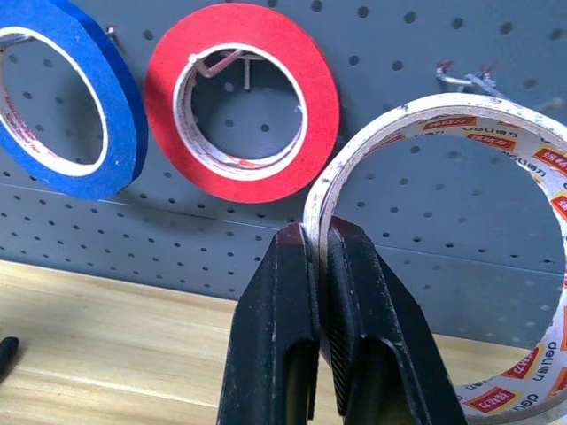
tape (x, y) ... 443,257
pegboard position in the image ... 532,54
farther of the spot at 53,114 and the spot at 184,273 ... the spot at 184,273
